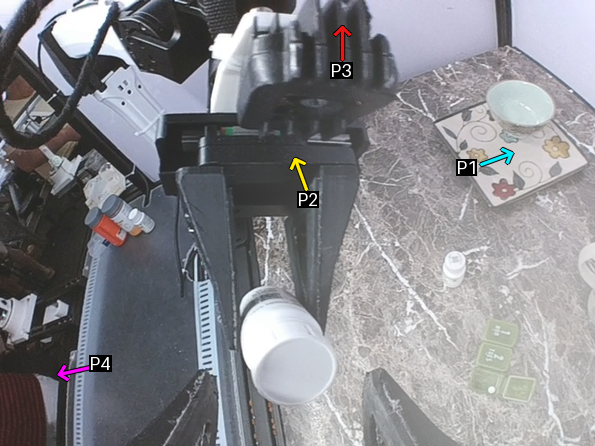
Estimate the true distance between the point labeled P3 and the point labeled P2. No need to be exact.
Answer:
~78 mm
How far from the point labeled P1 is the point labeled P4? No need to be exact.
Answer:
~1046 mm
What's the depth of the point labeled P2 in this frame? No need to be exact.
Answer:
~136 mm
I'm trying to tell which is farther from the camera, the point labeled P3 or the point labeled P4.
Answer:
The point labeled P4
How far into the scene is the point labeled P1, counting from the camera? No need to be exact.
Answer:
~419 mm
